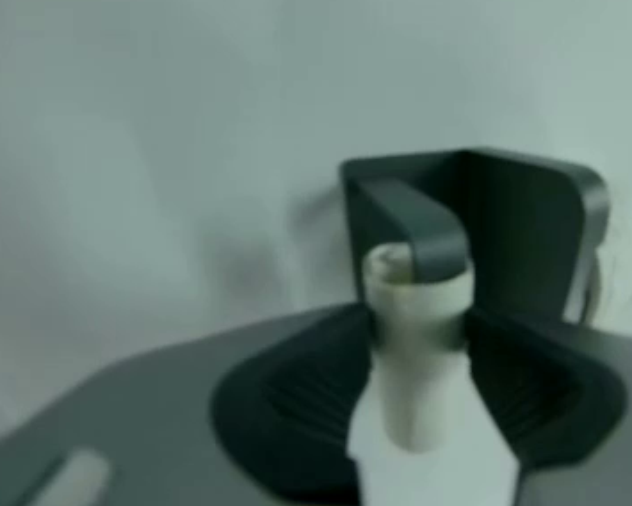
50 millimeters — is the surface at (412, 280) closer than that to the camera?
Nope.
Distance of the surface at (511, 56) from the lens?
Approximately 118 millimeters.
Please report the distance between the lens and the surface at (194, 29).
Approximately 117 millimeters.
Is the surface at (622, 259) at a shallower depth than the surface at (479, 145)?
Yep.
